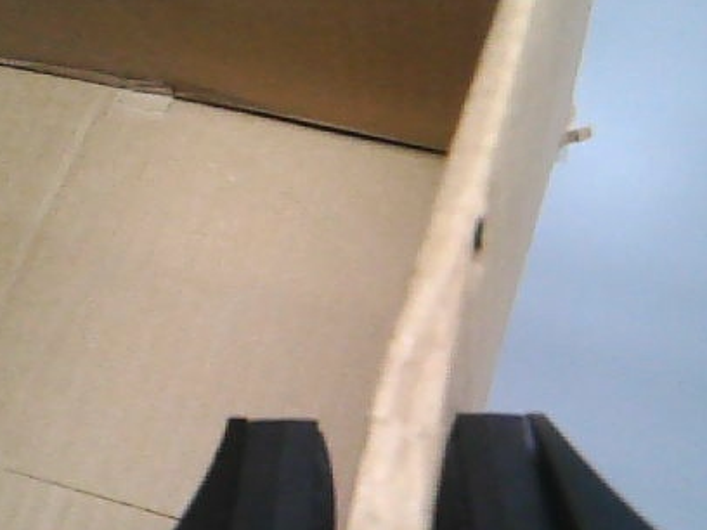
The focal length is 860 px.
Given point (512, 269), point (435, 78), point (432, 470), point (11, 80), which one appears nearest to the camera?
point (432, 470)

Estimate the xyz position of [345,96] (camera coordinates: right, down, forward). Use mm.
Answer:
(-3, -62, 312)

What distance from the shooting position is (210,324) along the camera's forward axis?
31.7cm

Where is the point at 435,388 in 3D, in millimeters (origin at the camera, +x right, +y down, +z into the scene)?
(9, 13, 92)

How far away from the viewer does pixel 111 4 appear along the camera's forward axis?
0.303 meters

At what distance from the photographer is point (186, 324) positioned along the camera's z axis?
317 millimetres

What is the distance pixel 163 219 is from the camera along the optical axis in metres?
0.335

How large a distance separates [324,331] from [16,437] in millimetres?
113

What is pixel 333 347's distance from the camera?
30.7cm

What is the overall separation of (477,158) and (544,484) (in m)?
0.038

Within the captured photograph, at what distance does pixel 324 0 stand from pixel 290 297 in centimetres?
10.8

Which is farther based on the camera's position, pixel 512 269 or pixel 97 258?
pixel 97 258

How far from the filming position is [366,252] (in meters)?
0.322

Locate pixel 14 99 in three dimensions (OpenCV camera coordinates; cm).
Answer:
(-14.1, -6.9, 36.2)

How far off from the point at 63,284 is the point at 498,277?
0.221 m

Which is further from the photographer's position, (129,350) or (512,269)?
(129,350)

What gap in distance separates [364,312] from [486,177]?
21.0 cm

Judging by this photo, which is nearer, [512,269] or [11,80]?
[512,269]

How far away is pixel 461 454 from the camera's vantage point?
9.7 cm

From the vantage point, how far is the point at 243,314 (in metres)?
0.317

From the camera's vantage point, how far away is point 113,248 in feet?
1.090

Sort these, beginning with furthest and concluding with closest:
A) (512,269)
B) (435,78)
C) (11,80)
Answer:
(11,80) > (435,78) > (512,269)
